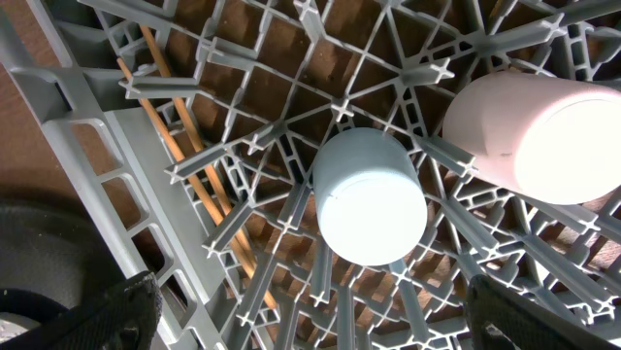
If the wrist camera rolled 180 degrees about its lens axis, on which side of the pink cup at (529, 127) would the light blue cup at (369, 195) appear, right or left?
right
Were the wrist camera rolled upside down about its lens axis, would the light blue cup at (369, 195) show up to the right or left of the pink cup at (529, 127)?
right
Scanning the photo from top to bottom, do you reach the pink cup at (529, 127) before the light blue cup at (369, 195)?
yes
